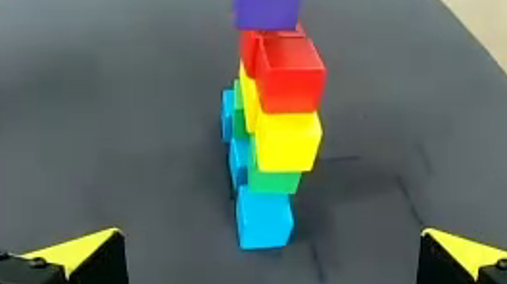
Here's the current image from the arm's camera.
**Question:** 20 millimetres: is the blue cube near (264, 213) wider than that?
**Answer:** Yes.

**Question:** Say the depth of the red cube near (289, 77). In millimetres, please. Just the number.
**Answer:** 201

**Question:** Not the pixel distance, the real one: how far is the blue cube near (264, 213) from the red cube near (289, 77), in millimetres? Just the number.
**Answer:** 88

